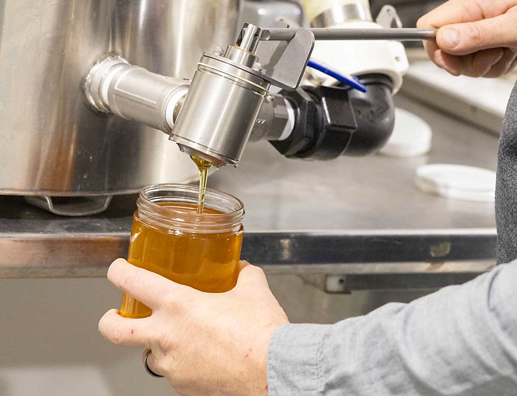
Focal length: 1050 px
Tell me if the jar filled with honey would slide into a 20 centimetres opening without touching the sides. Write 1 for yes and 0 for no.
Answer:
1
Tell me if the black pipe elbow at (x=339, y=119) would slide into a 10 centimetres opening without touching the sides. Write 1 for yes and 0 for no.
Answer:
1
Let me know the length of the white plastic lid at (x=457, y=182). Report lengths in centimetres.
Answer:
9.1 centimetres
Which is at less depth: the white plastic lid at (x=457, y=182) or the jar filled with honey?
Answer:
The jar filled with honey
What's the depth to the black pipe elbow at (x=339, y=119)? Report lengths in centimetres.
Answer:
95.1 centimetres
